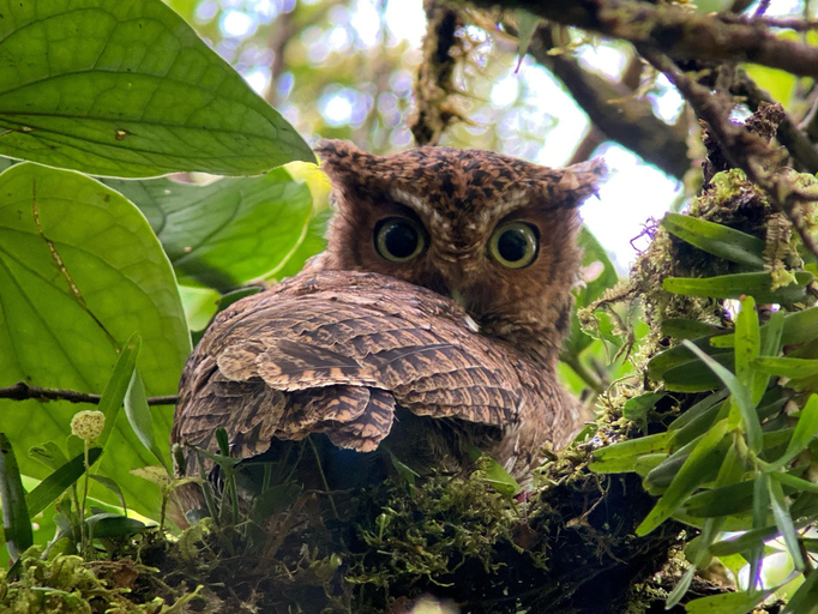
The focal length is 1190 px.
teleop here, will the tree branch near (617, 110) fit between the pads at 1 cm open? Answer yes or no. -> no
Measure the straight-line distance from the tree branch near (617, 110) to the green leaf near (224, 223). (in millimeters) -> about 206 mm
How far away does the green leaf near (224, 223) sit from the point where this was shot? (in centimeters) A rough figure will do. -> about 50 cm
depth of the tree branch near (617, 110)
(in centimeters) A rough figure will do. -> about 59 cm
